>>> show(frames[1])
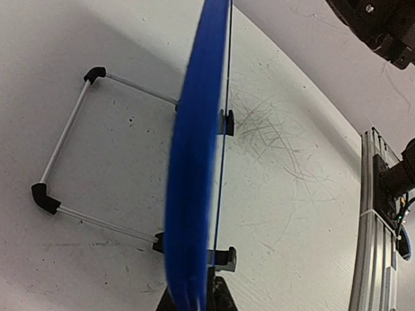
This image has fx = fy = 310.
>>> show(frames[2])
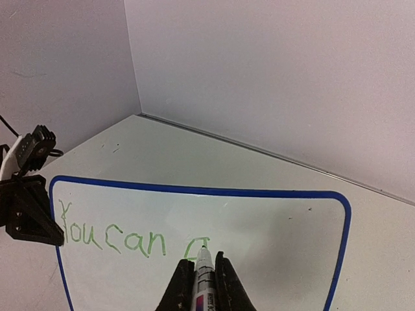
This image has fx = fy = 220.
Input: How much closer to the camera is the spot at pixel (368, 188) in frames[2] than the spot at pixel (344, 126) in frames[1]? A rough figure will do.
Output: 21 cm
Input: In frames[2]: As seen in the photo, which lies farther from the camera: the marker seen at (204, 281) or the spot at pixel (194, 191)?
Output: the spot at pixel (194, 191)
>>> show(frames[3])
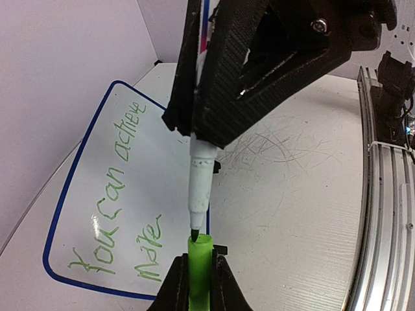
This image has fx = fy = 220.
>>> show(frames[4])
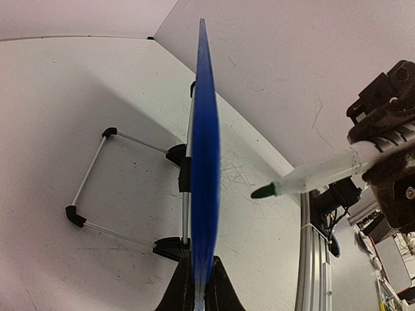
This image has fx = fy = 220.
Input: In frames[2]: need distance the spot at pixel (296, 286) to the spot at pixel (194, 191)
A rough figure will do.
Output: about 12 cm
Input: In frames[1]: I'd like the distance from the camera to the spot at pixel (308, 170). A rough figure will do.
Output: about 44 cm
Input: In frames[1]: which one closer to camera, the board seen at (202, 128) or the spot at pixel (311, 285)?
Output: the board seen at (202, 128)
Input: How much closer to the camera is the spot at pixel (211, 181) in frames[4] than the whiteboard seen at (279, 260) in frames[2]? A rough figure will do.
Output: 12 cm
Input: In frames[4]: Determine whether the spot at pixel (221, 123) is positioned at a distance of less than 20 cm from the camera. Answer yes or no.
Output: no
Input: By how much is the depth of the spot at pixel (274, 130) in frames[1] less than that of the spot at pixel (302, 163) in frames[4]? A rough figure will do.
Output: 28 cm
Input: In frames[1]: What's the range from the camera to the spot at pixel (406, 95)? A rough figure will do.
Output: about 62 cm
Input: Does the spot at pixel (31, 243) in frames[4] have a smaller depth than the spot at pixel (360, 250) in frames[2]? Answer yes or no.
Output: yes
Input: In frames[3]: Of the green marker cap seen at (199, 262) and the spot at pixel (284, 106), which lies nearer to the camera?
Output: the green marker cap seen at (199, 262)
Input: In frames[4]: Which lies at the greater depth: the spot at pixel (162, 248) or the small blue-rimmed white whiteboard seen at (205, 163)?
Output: the spot at pixel (162, 248)
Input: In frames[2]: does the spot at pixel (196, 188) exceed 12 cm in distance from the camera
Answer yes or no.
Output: yes
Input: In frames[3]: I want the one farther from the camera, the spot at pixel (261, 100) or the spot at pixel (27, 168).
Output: the spot at pixel (27, 168)
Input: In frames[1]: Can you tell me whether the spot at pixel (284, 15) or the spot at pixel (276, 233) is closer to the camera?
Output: the spot at pixel (276, 233)
